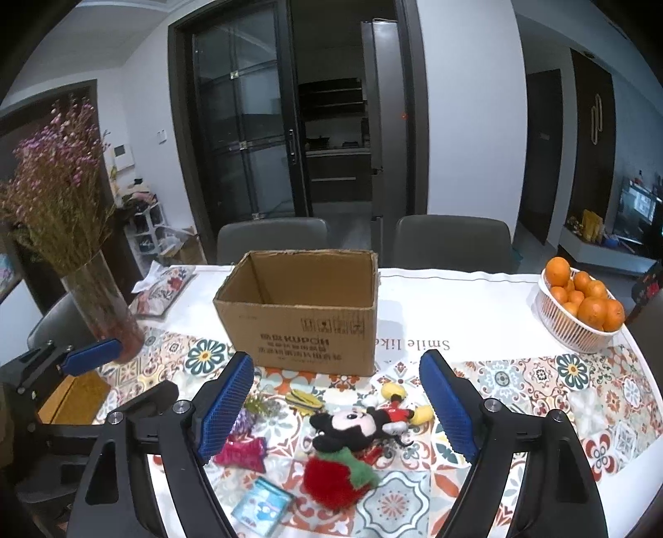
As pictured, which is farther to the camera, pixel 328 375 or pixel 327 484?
pixel 328 375

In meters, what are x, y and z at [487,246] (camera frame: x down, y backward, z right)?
(-0.112, -0.637, 0.439)

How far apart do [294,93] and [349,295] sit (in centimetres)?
131.2

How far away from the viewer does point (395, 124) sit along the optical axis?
50.42 inches

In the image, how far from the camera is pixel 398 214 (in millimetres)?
1616

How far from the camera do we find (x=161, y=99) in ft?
3.537

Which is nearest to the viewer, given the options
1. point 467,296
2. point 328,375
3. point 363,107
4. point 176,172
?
point 328,375

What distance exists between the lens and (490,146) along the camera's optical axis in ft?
3.378

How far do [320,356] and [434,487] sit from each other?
0.252m

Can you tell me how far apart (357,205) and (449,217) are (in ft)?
9.123

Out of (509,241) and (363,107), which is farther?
(363,107)

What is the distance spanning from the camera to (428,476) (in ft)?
0.794

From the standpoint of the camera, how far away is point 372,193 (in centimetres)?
158.0

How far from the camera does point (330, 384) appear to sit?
0.385 m

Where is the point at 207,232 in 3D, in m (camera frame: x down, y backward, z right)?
(-0.393, -1.709, -0.950)

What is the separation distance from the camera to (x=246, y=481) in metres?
0.251

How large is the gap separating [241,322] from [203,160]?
1637 millimetres
